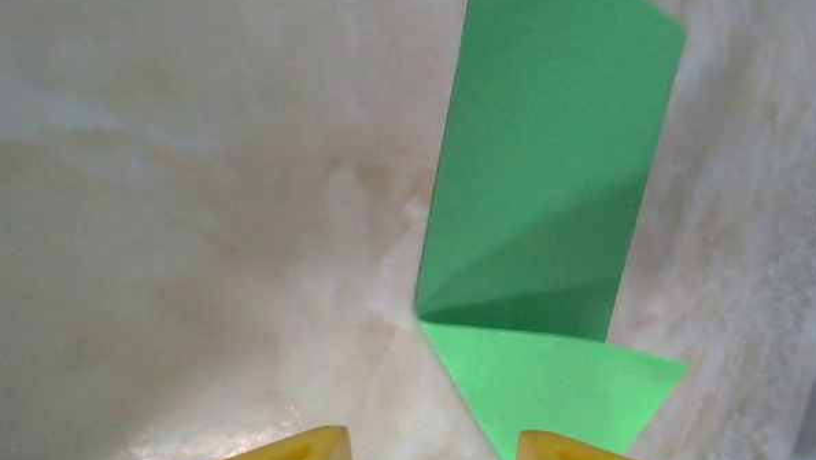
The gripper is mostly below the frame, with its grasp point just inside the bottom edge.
The paper at 549,201 lies to the gripper's right.
In the gripper's camera frame, the direction toward the paper at 549,201 is up.
The paper at 549,201 lies ahead of the gripper tips, along the gripper axis, by 8.7 cm.
